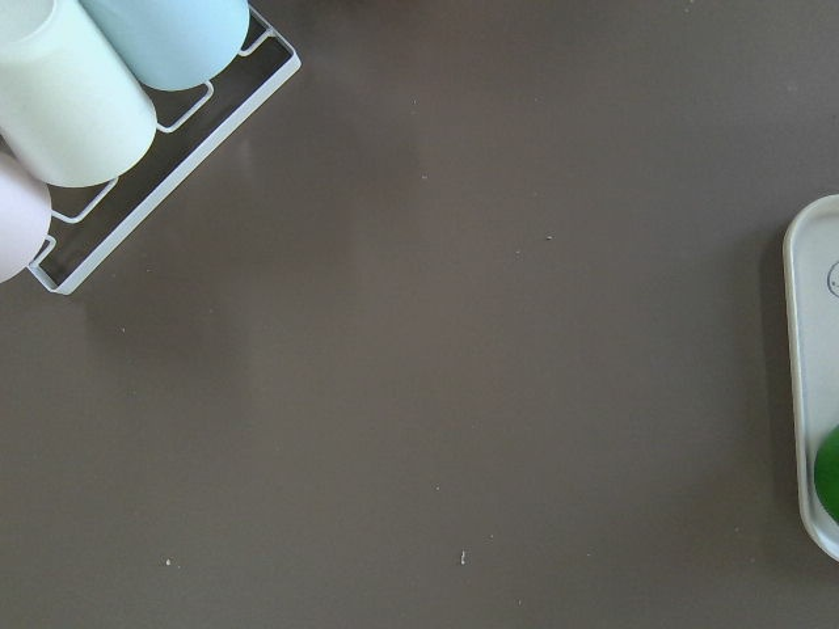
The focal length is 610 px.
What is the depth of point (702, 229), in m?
0.384
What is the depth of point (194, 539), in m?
0.387
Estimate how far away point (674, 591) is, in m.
0.364
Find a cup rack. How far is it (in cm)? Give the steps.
Position in the image: (207, 112)
Opposite edges: (29, 270), (274, 28)
Span in the image = sqrt((274 - 29)^2 + (270 - 28)^2) = 344 px
True span ≈ 22.8 cm
Distance from the camera = focal length * true span / span in the image = 610 * 22.8 / 344 = 40.4 cm
